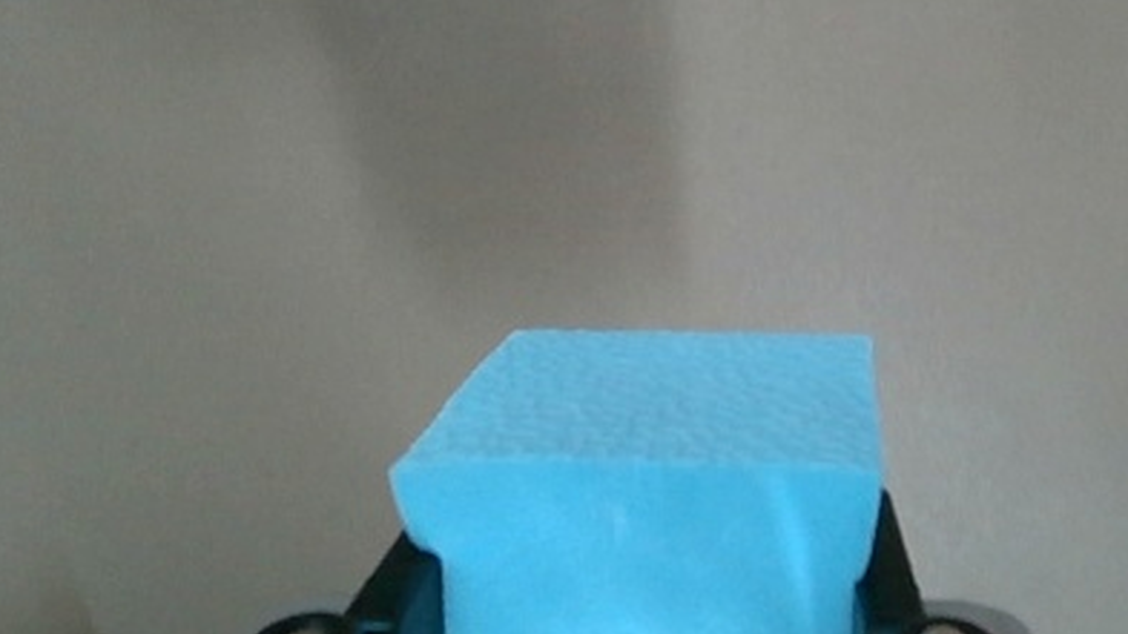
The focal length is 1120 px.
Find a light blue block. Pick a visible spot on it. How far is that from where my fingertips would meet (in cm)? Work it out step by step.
Where the fingertips would meet: at (656, 584), depth ≈ 16.4 cm
Light blue block: at (644, 509), depth ≈ 12.8 cm
Ahead = object depth - fingertip depth = 12.8 - 16.4 = -3.6 cm
Right of the fingertips ≈ 0.1 cm
Down from the fingertips ≈ -2.3 cm
Straight-line distance = sqrt(ahead^2 + right^2 + down^2) = sqrt((-3.6)^2 + 0.1^2 + (-2.3)^2) = 4.3 cm
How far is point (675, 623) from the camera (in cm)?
12.9
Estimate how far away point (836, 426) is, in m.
0.138
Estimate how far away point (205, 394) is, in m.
0.286
